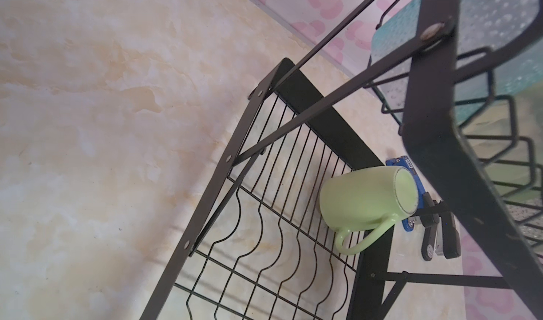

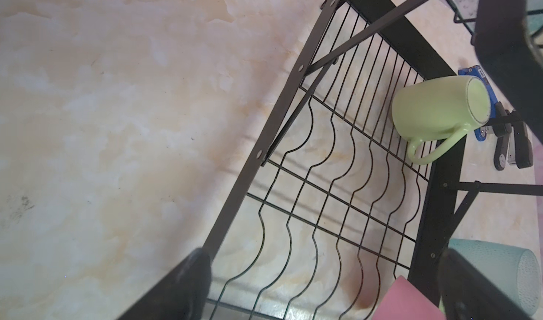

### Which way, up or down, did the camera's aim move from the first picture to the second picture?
Down.

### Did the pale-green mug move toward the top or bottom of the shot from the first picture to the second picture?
Top.

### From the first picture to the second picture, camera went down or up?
Down.

